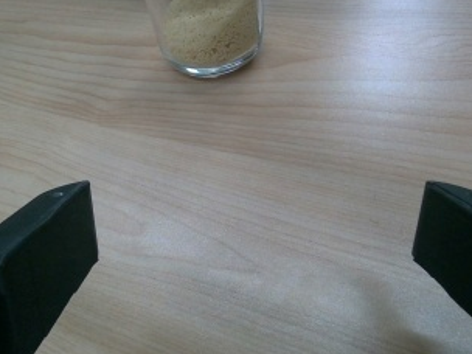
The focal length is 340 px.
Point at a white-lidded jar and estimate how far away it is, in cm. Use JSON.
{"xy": [207, 16], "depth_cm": 16.0}
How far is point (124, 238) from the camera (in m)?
0.14
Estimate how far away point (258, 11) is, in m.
0.17
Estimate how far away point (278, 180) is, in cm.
14.5
